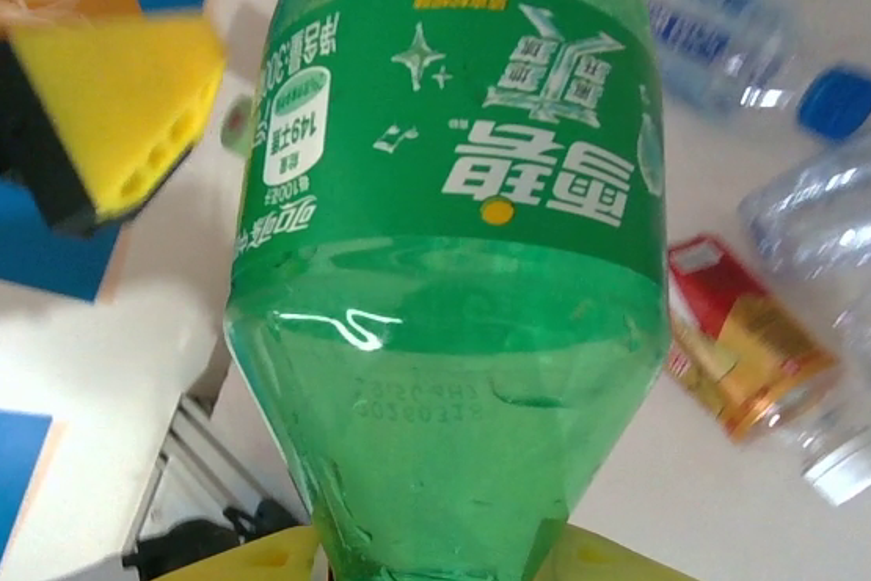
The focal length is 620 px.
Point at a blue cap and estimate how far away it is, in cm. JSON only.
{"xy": [840, 99], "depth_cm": 28.1}
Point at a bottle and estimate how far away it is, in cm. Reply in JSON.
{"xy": [732, 57], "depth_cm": 30.9}
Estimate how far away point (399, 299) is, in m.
0.07
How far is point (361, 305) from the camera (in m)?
0.07
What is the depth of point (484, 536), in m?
0.07
